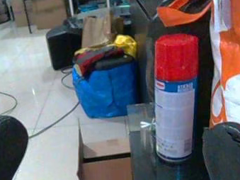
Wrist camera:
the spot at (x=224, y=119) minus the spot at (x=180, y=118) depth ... -3 in
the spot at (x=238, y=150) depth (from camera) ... 3 in
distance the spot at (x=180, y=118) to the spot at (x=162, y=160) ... 4 in
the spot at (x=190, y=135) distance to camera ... 18 in
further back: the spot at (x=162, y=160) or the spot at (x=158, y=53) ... The spot at (x=162, y=160)
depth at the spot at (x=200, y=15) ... 17 in
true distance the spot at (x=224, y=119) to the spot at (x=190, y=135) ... 4 in
